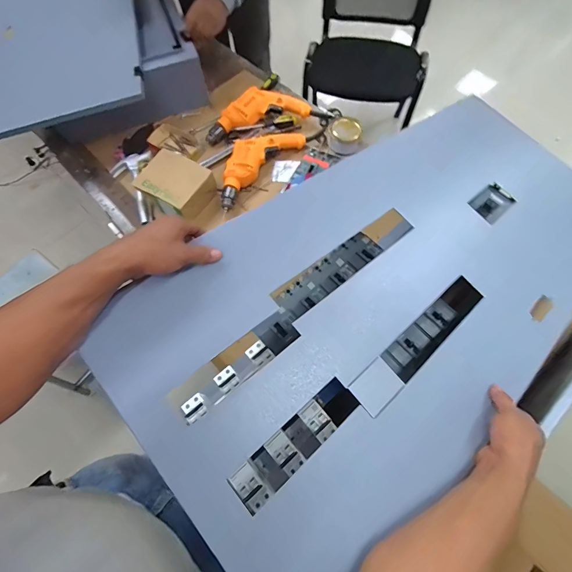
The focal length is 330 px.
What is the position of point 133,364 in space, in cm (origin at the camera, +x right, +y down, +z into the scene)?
(-18.4, 9.4, 40.4)

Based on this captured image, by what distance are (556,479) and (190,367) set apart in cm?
185.2

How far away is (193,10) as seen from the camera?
3.134 ft

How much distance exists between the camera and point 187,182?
2.861 ft

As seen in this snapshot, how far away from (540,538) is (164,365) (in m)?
1.49

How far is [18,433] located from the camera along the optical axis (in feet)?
4.30

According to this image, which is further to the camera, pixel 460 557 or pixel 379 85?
pixel 379 85

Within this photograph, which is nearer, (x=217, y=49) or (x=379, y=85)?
(x=217, y=49)

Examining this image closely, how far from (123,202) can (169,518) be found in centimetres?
89.4

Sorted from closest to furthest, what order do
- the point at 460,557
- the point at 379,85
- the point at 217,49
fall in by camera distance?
the point at 460,557, the point at 217,49, the point at 379,85

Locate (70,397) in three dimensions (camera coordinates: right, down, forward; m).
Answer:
(-0.923, 0.478, 1.432)

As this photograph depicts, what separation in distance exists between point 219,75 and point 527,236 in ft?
3.62

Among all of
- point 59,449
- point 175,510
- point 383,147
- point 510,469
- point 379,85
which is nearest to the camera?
point 510,469

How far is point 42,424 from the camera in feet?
4.49

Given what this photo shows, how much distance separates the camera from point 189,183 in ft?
2.81

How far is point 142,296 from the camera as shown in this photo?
0.43 meters

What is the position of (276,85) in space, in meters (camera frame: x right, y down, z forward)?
(-0.033, -0.681, 1.139)

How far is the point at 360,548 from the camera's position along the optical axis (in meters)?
0.38

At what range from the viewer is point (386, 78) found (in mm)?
1620

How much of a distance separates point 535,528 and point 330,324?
4.421ft

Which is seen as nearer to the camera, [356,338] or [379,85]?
[356,338]

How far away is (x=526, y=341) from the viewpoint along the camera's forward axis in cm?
54.7

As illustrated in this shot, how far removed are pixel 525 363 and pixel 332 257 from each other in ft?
1.20
